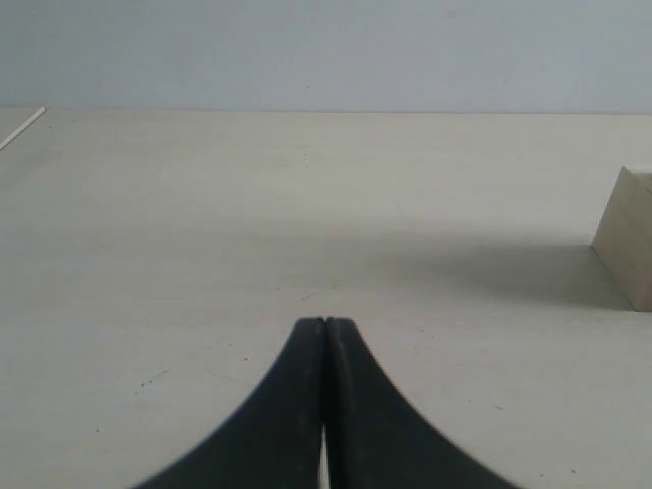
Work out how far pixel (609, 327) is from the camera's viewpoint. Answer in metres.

Looks like 0.352m.

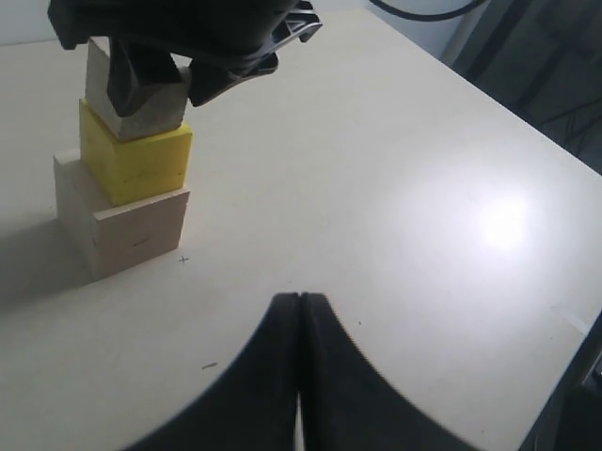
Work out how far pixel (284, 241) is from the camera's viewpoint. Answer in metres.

Looks like 0.489m.

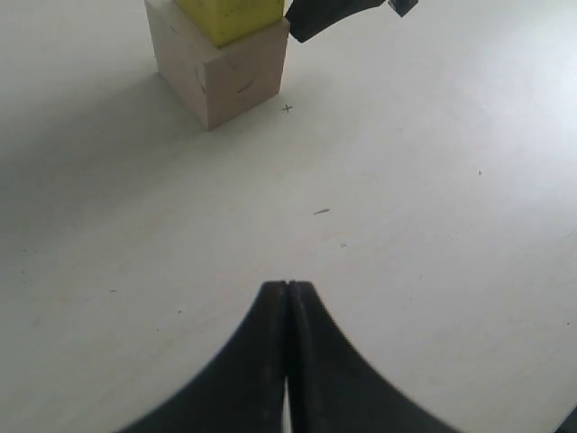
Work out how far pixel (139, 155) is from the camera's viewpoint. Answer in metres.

Looks like 0.360m.

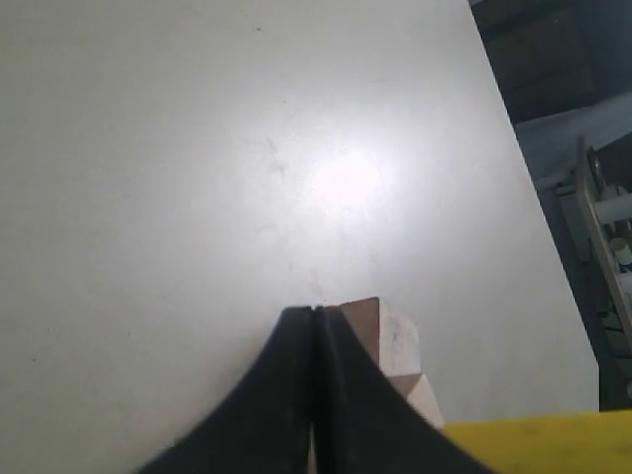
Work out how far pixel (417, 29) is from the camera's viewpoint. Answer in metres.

Looks like 0.531m.

